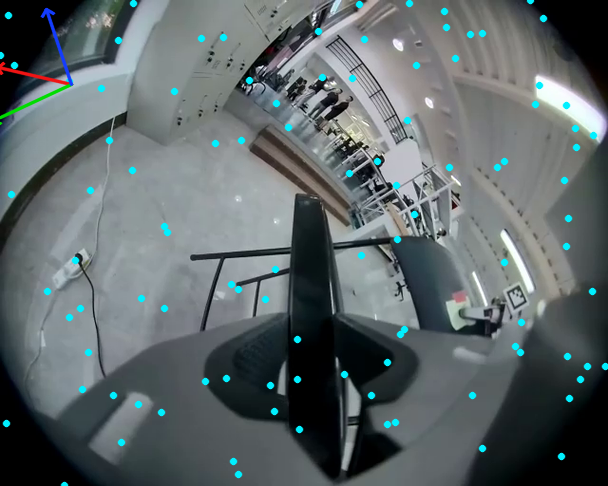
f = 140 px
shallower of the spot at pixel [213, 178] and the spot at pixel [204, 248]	The spot at pixel [204, 248].
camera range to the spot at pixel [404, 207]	2.287 m.
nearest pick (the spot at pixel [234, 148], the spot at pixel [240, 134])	The spot at pixel [234, 148].
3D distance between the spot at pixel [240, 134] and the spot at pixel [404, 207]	2.752 m.
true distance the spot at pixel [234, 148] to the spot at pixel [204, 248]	1.068 m.
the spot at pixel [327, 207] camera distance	1.971 m.
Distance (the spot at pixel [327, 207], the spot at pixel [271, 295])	1.502 m.
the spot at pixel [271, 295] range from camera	0.818 m.
